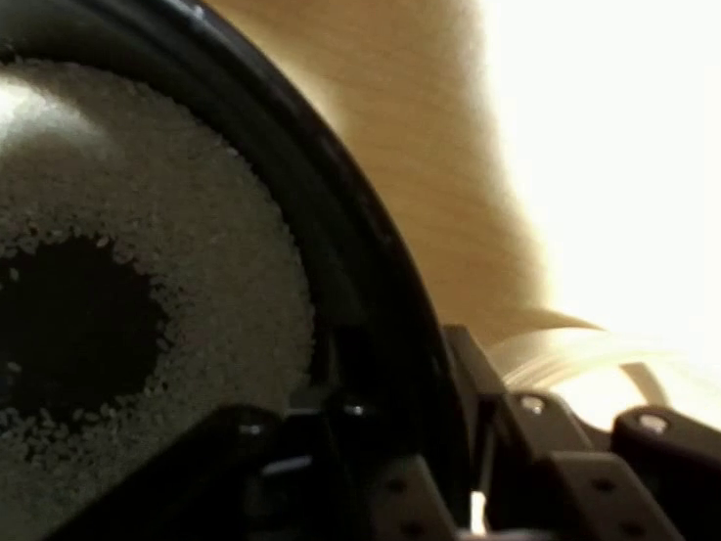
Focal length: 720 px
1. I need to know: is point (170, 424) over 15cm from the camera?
yes
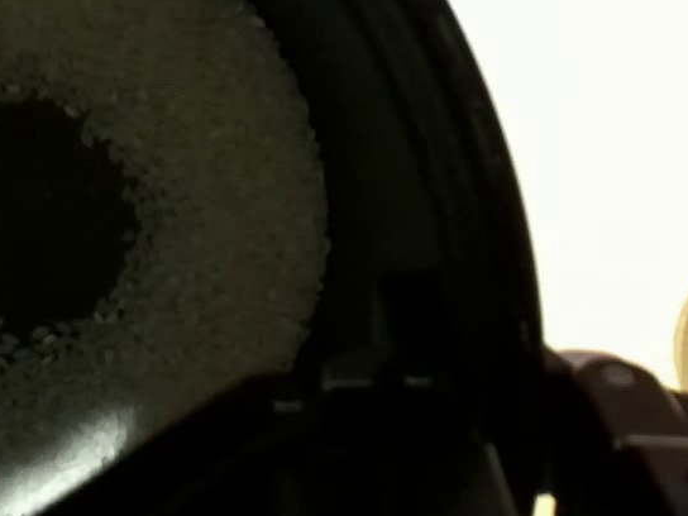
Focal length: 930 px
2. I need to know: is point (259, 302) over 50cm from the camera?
no
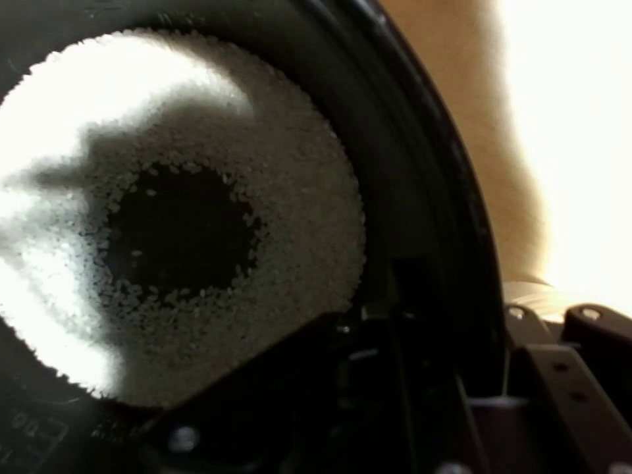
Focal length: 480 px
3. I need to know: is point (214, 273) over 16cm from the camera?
yes
